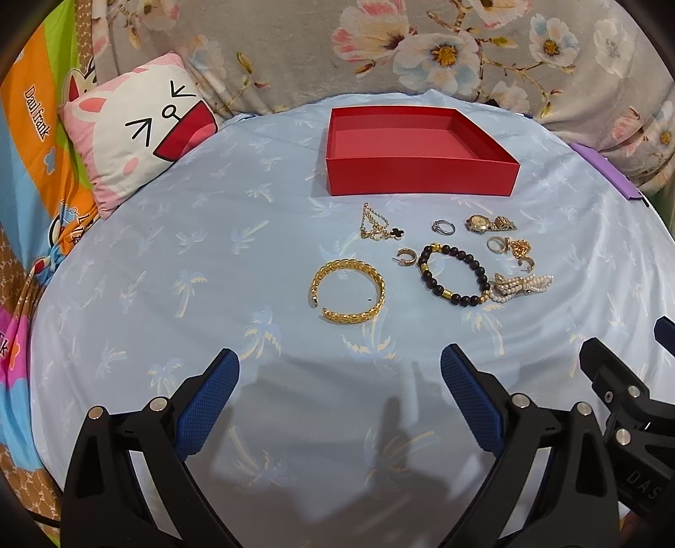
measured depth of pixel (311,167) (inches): 13.8
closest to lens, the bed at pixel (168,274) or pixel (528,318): pixel (528,318)
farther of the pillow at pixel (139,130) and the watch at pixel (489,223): pillow
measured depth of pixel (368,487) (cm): 11.2
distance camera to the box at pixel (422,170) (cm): 26.4
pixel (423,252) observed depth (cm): 21.8
